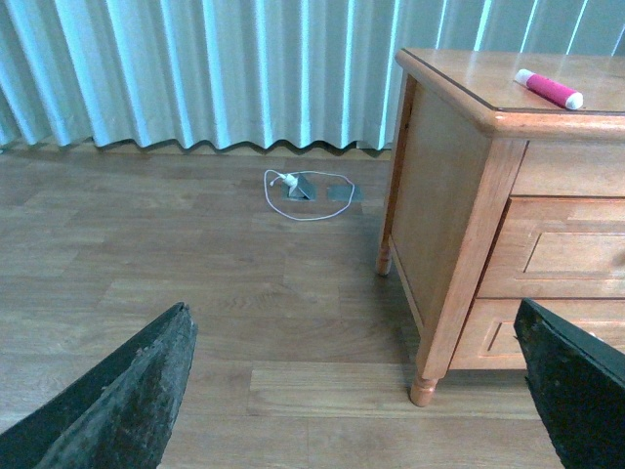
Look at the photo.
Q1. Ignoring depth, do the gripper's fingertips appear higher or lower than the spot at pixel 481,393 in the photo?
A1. higher

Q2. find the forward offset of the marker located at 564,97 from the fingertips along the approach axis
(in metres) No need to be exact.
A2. 0.31 meters

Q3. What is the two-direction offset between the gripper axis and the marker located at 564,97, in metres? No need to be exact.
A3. 0.24 meters right, 0.00 meters up

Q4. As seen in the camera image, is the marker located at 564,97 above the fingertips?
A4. yes

